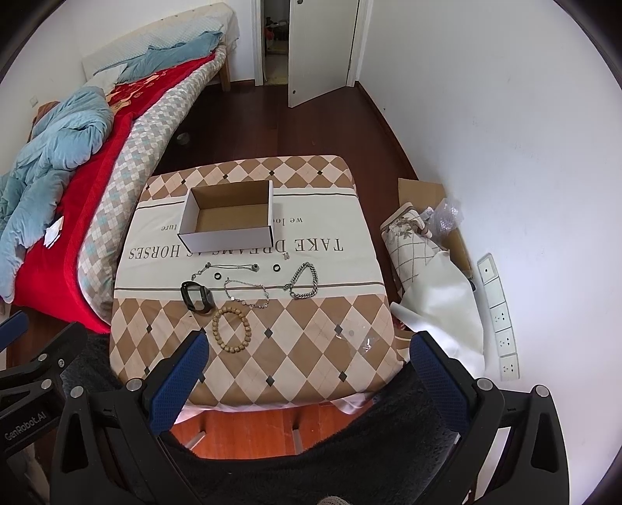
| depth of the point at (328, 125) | 145.3 centimetres |
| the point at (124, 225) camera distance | 53.0 centimetres |
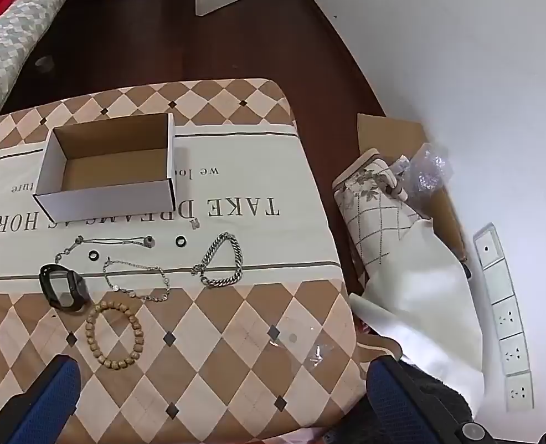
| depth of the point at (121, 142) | 46.4 centimetres |
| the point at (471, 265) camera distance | 79.2 centimetres |
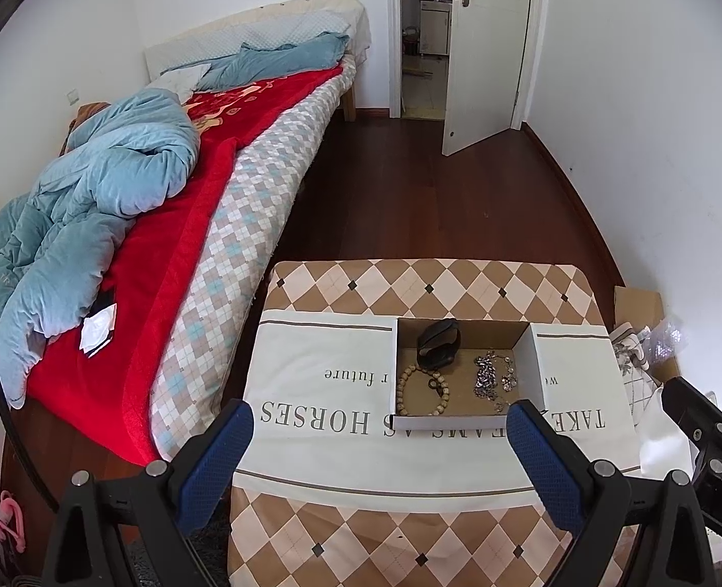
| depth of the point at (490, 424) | 32.5 centimetres |
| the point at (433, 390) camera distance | 38.9 centimetres |
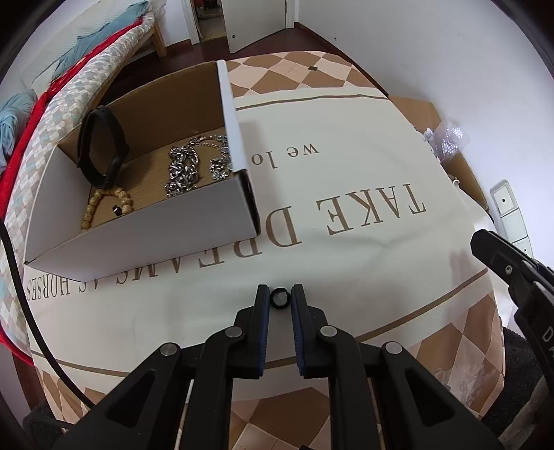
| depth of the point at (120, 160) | 13.5 centimetres |
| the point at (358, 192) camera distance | 15.5 centimetres |
